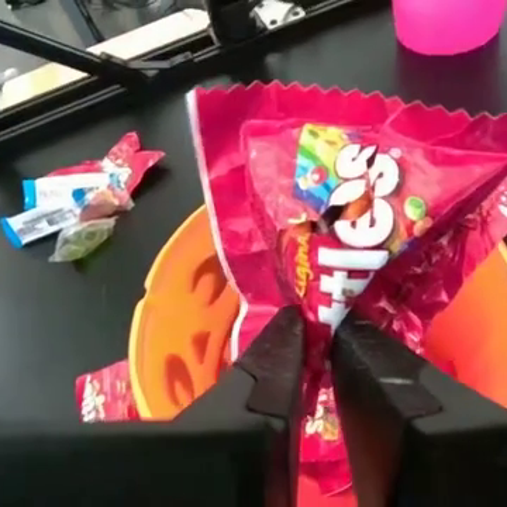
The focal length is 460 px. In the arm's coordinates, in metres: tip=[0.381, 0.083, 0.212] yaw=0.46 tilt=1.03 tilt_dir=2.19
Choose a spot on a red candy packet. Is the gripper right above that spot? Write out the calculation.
Red candy packet: pixel (371, 197)
Spot straight below the gripper: (316, 330)
Offset right in the picture ≈ 0.017 m
Offset up in the picture ≈ 0.013 m
Picture right, in the arm's axes = (cos(yaw), sin(yaw)) = (cos(0.46), sin(0.46)) = (0.896, 0.444)
Picture up, in the arm's axes = (-sin(yaw), cos(yaw)) = (-0.444, 0.896)
Move = offset right × picture right + offset up × picture up = 0.017 × (0.896, 0.444) + 0.013 × (-0.444, 0.896) = (0.009, 0.019) m
Goal = tip + move = (0.381, 0.083) + (0.009, 0.019) = (0.390, 0.102) m
Distance to move = √(0.009² + 0.019²) = 0.021 m
Lined up (within 0.02 m)? 0.021 ≥ 0.02, so no
